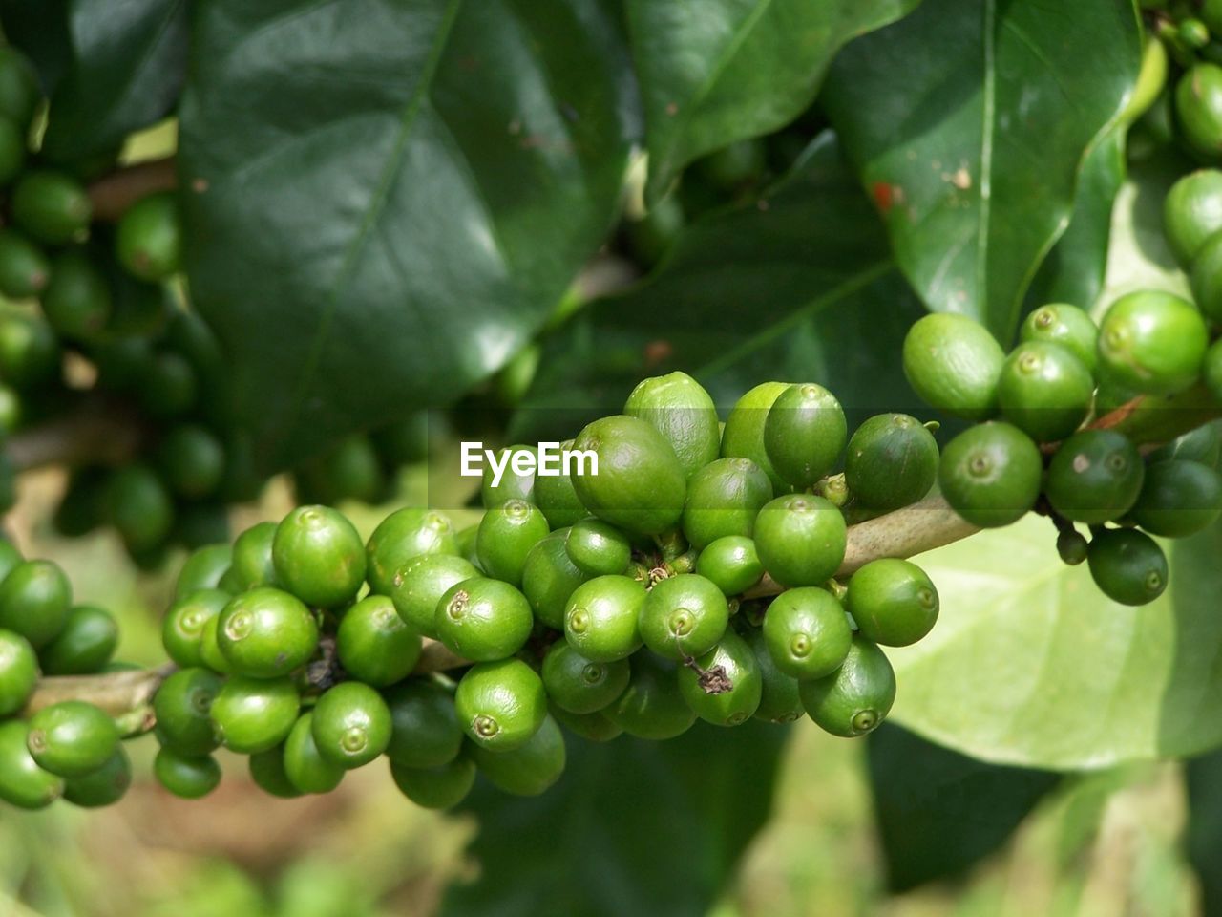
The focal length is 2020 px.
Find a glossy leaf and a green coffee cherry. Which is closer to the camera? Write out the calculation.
Glossy leaf: pixel (749, 307), depth ≈ 32.8 cm
Green coffee cherry: pixel (631, 476), depth ≈ 22.2 cm
Compare the depths: 22.2 < 32.8
Answer: green coffee cherry
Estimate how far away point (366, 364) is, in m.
0.320
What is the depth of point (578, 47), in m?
0.317
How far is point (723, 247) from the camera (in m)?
0.327
